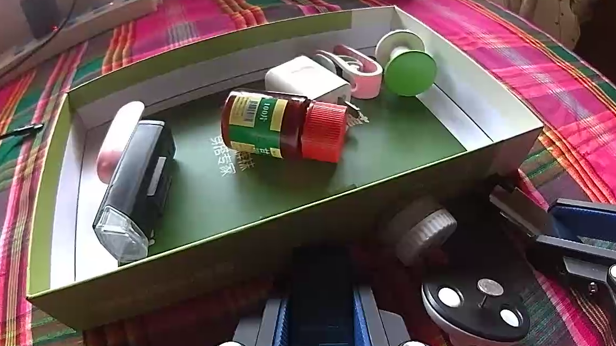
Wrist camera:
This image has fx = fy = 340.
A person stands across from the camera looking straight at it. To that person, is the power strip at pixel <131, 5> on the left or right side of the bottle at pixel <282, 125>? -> right
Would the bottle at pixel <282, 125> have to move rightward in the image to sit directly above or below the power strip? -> no
